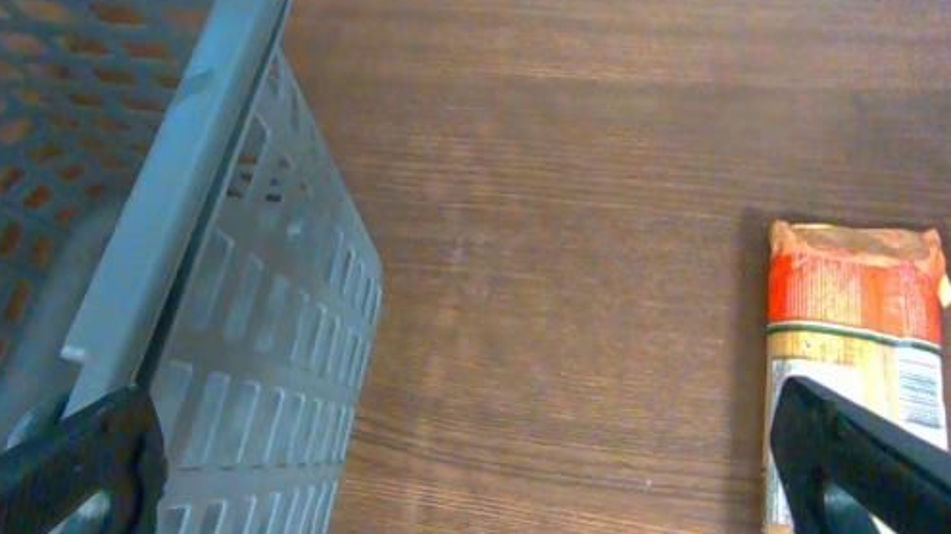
(1) how much further does the gripper need to advance to be level with the black-striped printed barcode located at (919,385)
Answer in cm.
Solution: 16.9 centimetres
(2) Operator question: is the black-striped printed barcode located at (919,385) to the gripper's left in this view? Answer yes or no.
Solution: no
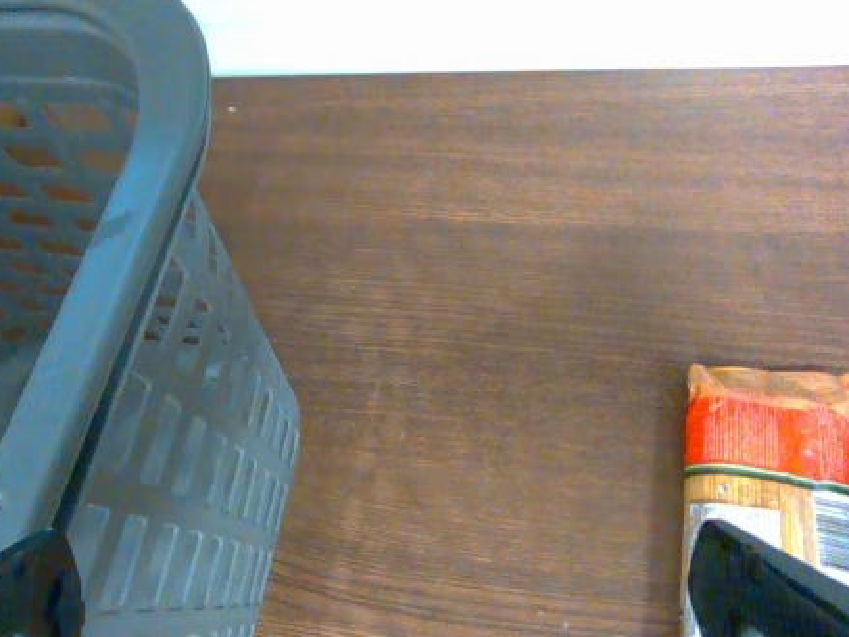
(3) how much further does the gripper need to advance to be level with the black-striped printed barcode located at (836,517)
Answer in cm.
Solution: 17.3 centimetres
(4) Operator question: is the black-striped printed barcode located at (836,517) to the gripper's left in this view? Answer yes or no.
Solution: no
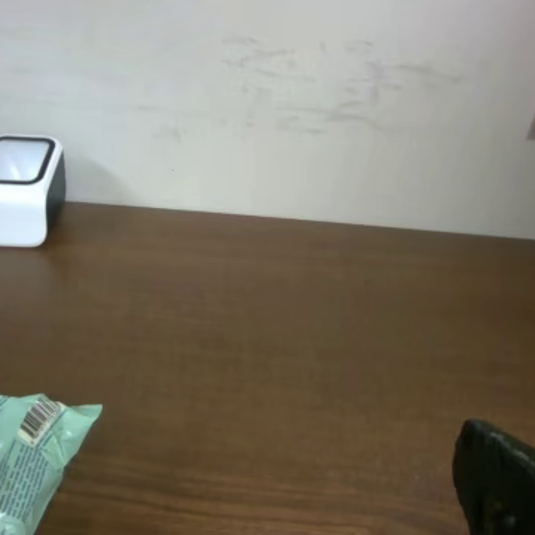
(5) how much further does the gripper need to advance to be level with the black-striped printed barcode located at (45,410)
Answer in cm.
Solution: 13.9 centimetres
(6) Operator question: is the black-striped printed barcode located at (45,410) to the gripper's left in this view? Answer yes or no.
Solution: yes
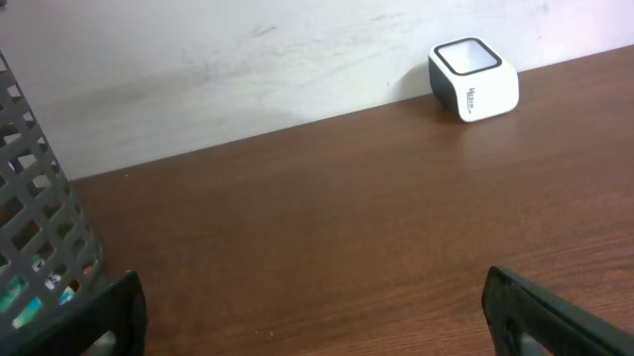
(7) how much further does the gripper need to advance to be level with the grey basket located at (36,246)
Answer in cm.
Solution: 14.0 centimetres
(8) Operator question: is the grey basket located at (36,246) to the gripper's left in this view? Answer yes or no.
Solution: yes
